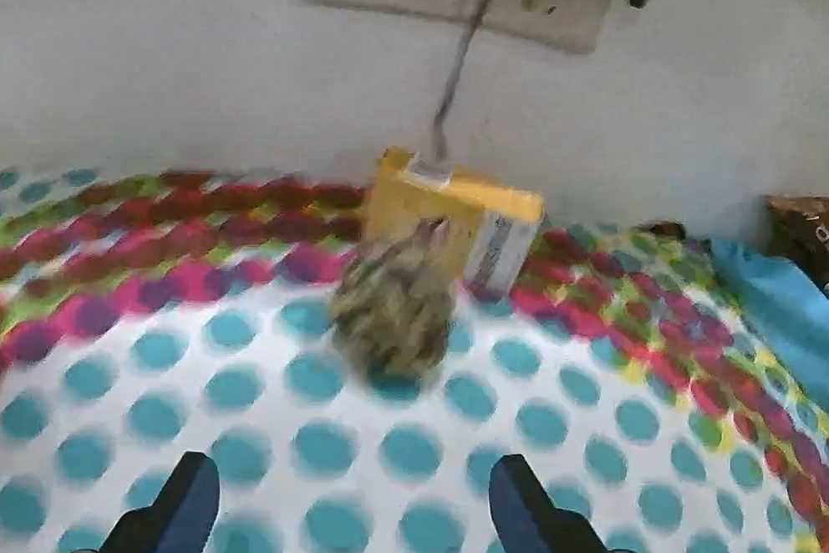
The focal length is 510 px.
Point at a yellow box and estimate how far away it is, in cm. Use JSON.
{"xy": [493, 222], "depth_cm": 24.2}
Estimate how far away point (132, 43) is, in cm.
25.5
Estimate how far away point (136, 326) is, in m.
0.225
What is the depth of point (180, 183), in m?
0.305
